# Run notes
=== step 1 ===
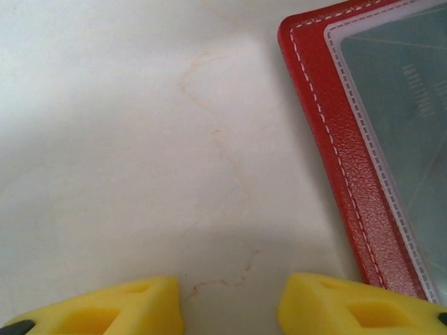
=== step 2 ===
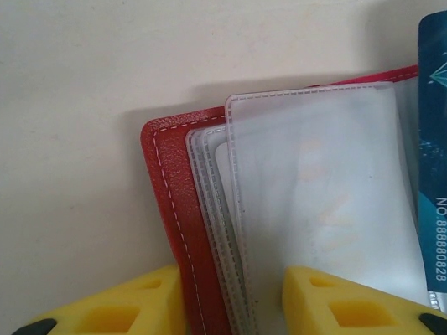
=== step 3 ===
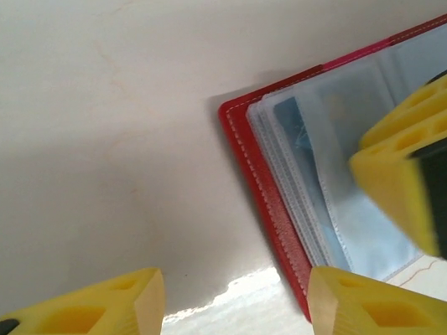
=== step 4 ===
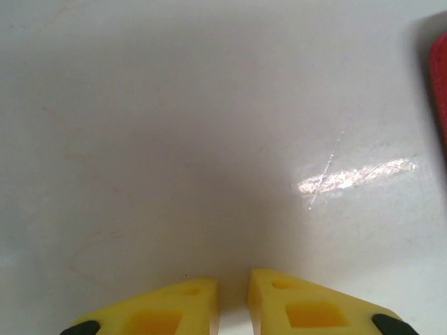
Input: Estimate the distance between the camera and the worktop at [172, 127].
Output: 70 mm.
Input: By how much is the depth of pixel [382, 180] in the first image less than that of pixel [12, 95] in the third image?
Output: 39 mm.
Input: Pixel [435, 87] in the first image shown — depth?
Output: 84 mm.
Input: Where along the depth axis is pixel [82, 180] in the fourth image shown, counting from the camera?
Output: 72 mm.
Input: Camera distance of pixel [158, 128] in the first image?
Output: 91 mm.
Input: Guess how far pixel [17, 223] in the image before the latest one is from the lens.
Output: 122 mm.
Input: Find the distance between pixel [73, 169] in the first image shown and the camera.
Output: 92 mm.
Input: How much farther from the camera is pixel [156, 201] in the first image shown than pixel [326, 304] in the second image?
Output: 22 mm.
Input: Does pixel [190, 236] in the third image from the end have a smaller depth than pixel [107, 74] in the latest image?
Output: Nope.
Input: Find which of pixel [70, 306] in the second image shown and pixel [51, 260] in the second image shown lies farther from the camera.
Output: Pixel [51, 260] in the second image shown.
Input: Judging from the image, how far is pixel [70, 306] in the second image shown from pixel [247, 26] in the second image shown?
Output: 91 mm.
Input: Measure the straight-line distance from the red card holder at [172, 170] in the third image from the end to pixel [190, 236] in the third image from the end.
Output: 19 mm.
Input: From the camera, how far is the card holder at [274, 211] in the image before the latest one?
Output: 142 mm.
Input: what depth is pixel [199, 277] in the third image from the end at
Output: 92 mm.
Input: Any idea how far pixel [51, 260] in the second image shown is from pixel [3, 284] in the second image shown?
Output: 13 mm.
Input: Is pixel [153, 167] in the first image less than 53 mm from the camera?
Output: Nope.
